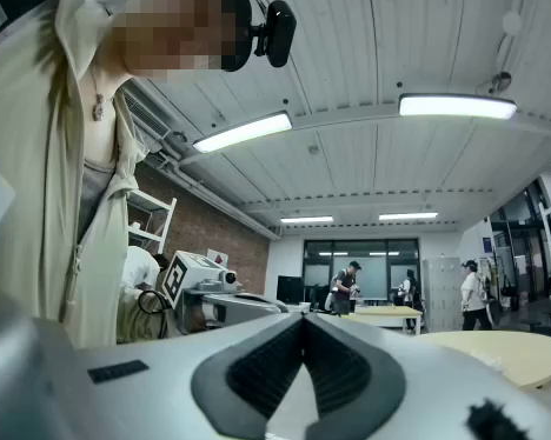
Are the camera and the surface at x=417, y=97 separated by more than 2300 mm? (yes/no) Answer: No.
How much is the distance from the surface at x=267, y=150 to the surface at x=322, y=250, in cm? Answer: Best guess: 352.7 cm.
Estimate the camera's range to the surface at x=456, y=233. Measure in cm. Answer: Roughly 337.8 cm.
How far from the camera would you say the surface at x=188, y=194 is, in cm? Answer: Looks like 316.2 cm.
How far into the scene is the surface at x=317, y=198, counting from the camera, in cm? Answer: That's 347.6 cm.
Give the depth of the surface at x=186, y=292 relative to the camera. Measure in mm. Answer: 230 mm, roughly.
